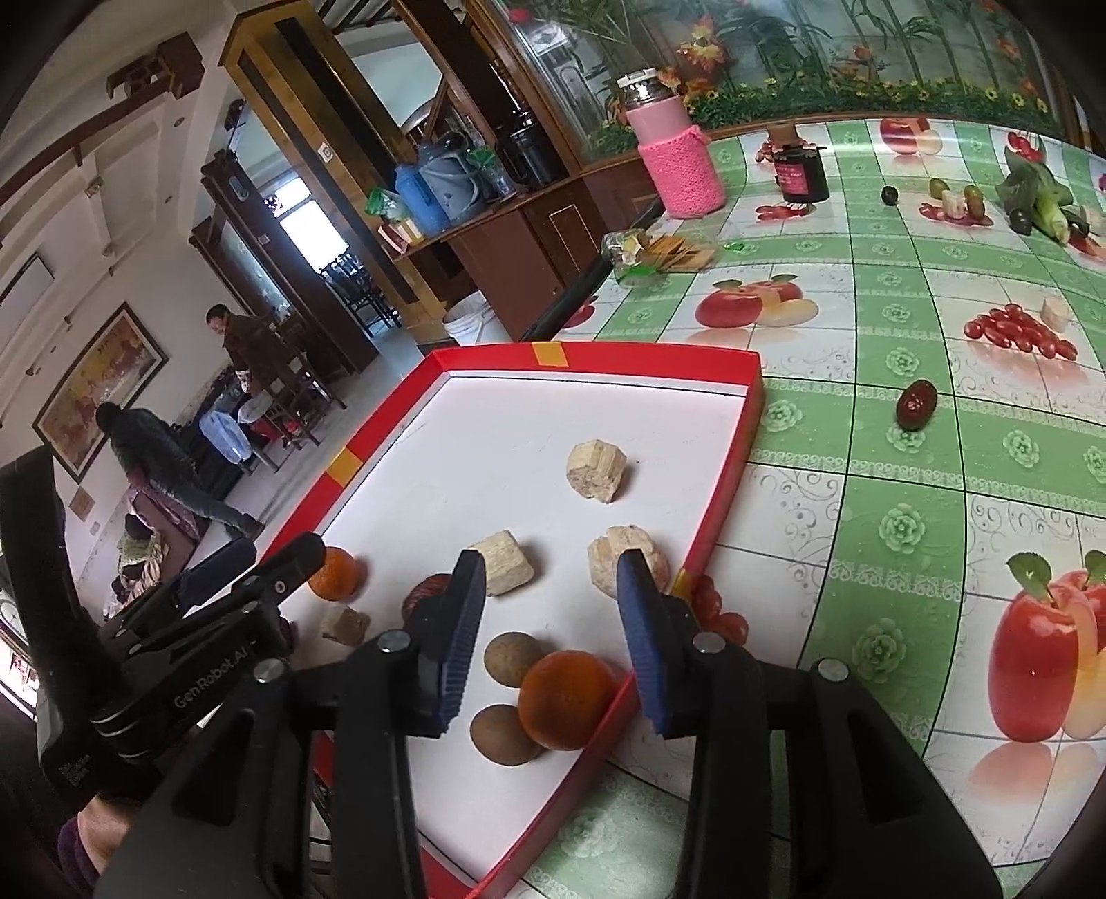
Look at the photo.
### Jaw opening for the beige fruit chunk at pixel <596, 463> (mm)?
roughly 25 mm

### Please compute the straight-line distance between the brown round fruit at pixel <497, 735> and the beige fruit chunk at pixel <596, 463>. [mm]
Around 117 mm, point to point.

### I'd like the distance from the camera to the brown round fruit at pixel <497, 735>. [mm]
123 mm.

